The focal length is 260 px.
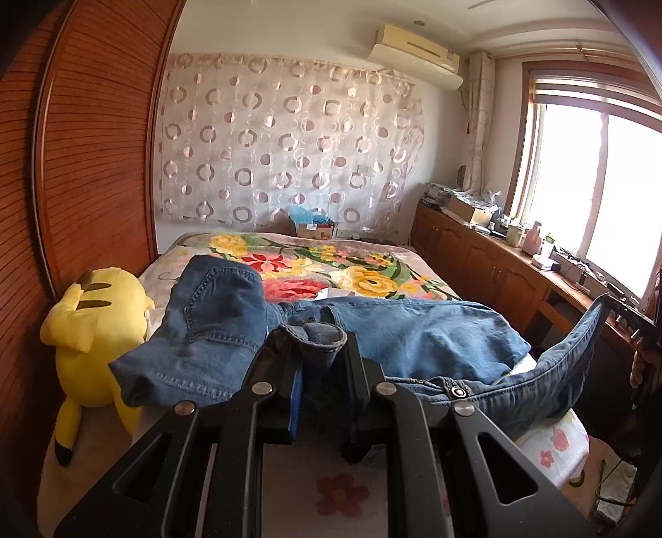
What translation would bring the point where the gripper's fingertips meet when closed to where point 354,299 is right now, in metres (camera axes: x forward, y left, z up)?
(0.295, -0.051, -0.001)

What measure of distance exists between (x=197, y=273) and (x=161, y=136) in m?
1.876

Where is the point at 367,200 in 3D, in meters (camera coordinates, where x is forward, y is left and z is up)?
(2.041, -0.358, 0.652)

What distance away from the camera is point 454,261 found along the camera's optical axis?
1.740 meters

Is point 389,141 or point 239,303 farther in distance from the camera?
point 389,141

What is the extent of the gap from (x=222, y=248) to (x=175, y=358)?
1.033 metres

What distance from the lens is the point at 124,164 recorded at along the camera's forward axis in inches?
25.69

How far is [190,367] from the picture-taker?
0.680 ft

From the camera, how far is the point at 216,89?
138.2cm

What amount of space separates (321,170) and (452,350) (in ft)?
6.031

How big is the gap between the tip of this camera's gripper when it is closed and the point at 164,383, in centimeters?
16.0

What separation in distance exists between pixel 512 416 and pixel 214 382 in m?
0.273

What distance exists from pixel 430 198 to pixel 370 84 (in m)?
1.108

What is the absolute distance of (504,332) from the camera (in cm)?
41.0

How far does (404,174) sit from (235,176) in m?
1.385

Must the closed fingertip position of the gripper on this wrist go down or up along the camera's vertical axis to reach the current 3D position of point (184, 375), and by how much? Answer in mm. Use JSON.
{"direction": "down", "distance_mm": 55}

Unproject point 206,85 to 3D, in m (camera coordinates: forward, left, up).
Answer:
(1.344, 0.876, 1.438)

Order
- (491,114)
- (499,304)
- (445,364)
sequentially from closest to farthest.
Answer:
(445,364) → (499,304) → (491,114)

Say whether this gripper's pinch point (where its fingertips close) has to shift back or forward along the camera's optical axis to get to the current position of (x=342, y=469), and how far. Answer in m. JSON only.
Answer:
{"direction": "forward", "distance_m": 0.065}

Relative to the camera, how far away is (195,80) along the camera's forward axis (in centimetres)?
129.5

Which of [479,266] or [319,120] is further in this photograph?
[319,120]

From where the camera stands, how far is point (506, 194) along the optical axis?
60.70 inches

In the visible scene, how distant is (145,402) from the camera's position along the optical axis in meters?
0.174

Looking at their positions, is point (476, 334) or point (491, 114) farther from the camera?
point (491, 114)

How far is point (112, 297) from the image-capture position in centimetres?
43.4

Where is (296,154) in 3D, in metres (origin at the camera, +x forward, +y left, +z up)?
(1.782, 0.215, 0.942)

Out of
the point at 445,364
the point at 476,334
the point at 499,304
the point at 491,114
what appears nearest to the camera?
the point at 445,364
